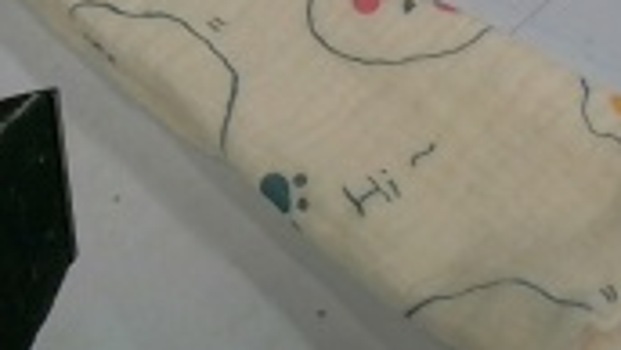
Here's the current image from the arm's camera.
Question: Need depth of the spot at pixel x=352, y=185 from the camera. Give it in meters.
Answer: 0.179 m.

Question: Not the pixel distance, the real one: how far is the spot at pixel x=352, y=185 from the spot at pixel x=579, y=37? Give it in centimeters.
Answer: 8.5 cm.

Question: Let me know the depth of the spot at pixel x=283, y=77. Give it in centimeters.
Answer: 20.0 cm.

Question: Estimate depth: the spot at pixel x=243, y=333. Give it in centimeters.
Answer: 19.0 cm.

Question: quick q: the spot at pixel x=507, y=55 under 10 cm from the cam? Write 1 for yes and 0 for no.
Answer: 0

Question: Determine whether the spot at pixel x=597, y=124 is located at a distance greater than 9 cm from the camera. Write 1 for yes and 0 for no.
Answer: 1

